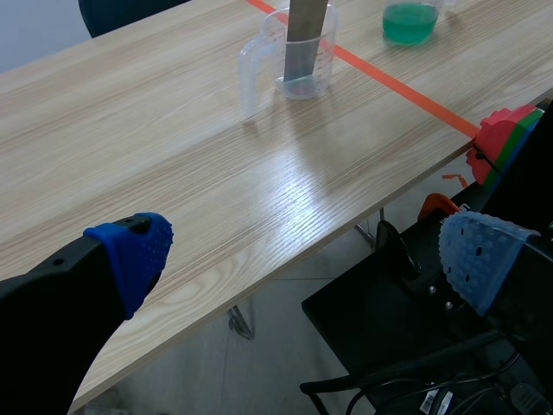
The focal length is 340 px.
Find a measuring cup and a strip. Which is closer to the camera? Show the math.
Measuring cup: at (300, 64), depth ~ 39.8 cm
Strip: at (377, 73), depth ~ 46.1 cm
Comparison: 39.8 < 46.1
Answer: measuring cup
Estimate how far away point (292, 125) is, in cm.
41.9
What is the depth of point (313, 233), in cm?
32.7
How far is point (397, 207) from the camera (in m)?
1.151
